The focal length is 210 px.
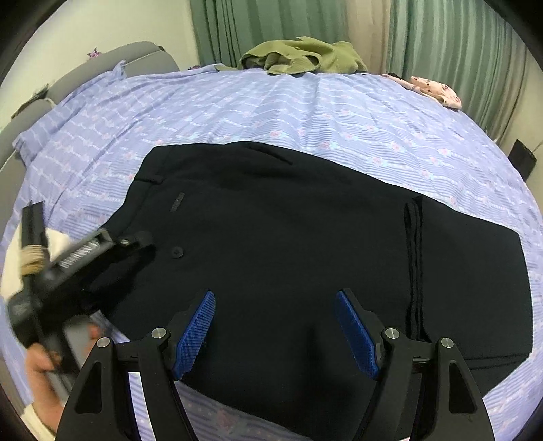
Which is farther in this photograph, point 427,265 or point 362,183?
point 362,183

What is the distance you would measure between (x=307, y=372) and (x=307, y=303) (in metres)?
0.056

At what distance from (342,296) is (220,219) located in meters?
0.151

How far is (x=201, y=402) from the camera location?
4.81 inches

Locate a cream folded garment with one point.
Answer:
[13,269]

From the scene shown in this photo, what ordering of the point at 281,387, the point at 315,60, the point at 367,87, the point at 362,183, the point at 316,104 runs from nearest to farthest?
the point at 281,387 → the point at 362,183 → the point at 316,104 → the point at 367,87 → the point at 315,60

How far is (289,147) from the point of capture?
11.33 inches

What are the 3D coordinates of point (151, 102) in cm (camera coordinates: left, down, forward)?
(42.8, -46.0, 53.4)

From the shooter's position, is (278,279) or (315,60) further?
(315,60)

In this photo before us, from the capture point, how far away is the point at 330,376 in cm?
12.6

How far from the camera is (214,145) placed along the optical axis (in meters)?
0.243

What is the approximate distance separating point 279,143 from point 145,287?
26.1 cm

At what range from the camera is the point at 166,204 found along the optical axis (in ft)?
0.751

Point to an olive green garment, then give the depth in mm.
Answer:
(302, 56), 623 mm

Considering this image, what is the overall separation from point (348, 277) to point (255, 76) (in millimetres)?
819

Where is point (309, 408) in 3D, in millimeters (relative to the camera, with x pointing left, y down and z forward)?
(-26, 130, 113)

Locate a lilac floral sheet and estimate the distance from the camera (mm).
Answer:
(272, 112), 361 mm

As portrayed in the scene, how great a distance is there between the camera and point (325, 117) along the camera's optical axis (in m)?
0.346

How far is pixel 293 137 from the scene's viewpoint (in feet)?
0.994

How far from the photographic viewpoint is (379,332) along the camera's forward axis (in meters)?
0.069

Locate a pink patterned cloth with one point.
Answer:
(431, 90)
